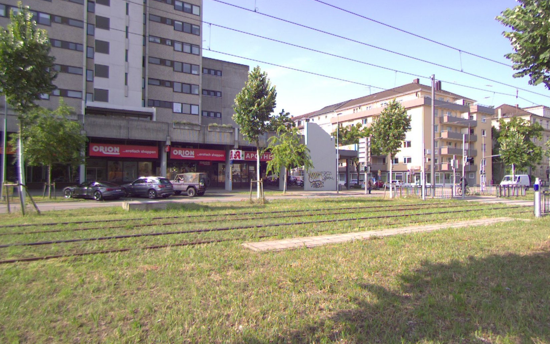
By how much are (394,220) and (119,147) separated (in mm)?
28425

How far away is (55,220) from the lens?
30.8 ft

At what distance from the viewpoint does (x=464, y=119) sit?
61.8 m

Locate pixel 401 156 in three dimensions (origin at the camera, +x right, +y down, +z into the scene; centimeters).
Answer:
(2355, -281, 6128)

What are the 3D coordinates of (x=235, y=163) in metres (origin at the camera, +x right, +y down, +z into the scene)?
(-6.28, -1.29, 52.83)

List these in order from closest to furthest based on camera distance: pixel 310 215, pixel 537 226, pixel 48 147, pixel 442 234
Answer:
pixel 442 234, pixel 537 226, pixel 310 215, pixel 48 147

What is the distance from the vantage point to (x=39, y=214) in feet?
36.7

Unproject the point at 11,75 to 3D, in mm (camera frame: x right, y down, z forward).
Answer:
(-8832, -3095, 10970)

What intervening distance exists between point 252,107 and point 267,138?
2151 cm

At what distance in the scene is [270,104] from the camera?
1726cm

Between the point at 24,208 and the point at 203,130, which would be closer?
the point at 24,208

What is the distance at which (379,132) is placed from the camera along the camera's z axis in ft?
72.1

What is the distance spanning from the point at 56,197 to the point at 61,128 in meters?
4.58

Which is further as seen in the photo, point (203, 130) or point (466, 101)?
point (466, 101)

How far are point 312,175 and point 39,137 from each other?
28.4 m

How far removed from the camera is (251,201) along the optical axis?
54.7 ft

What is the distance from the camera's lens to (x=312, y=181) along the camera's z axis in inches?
1639

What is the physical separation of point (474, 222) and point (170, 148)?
29.5 m

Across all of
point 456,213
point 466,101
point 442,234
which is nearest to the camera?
point 442,234

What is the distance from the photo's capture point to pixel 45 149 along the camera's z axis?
24102mm

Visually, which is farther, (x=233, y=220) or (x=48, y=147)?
(x=48, y=147)

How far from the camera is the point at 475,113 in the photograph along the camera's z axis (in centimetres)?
6394

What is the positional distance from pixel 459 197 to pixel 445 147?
42646 millimetres
